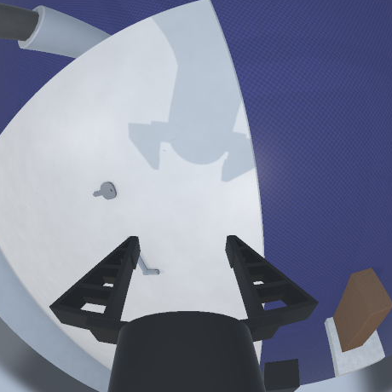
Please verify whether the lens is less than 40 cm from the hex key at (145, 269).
yes
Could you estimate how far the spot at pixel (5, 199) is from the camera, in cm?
about 34.1 cm
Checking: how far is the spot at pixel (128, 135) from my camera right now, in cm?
about 21.5 cm
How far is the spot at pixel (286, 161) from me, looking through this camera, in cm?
about 77.3 cm
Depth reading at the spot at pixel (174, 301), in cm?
about 31.8 cm
